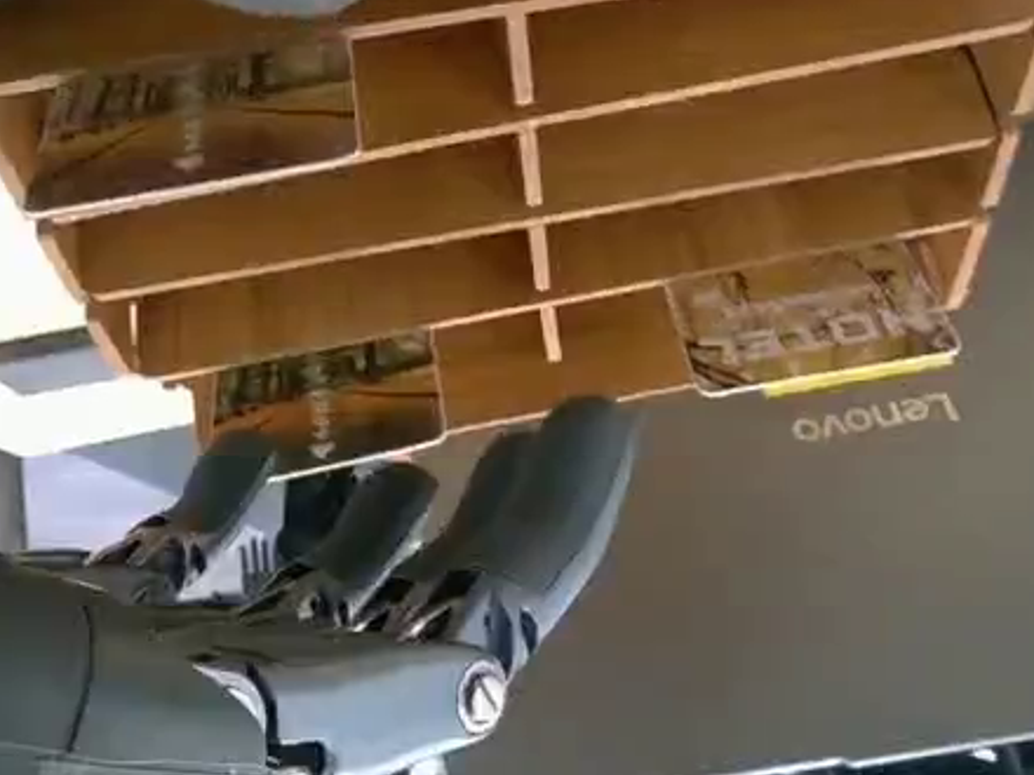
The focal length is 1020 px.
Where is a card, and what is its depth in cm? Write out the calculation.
Pixel: (828, 320)
Edges: (685, 344), (938, 301)
Size in the image = √((938 - 685)² + (344 - 301)²) = 257 px
Real size ≈ 5.3 cm
Depth = focal length · real size / size in the image = 1020 · 5.3 / 257 = 21.0 cm
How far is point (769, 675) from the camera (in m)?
0.343
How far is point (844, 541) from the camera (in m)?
0.362
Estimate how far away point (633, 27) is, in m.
0.200
